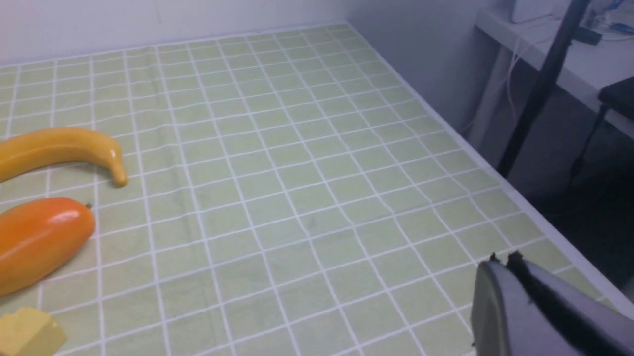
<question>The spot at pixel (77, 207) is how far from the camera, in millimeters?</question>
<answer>411 mm</answer>
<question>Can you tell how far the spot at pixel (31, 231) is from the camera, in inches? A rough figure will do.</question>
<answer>15 in</answer>
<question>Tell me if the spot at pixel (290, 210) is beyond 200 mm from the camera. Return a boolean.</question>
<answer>true</answer>
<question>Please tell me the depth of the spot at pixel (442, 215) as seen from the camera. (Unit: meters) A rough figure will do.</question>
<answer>0.49 m</answer>
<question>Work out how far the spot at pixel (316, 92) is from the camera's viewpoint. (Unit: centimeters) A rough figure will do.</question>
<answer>65 cm</answer>
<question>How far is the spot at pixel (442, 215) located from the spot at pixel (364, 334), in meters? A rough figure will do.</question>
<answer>0.17 m</answer>
